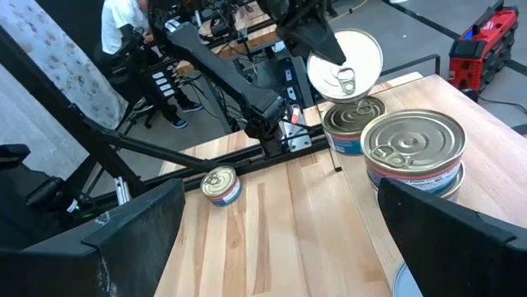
**Say whether the lid near 344,82 is less than 10 cm from the pincer tips. Reply YES or NO.**
NO

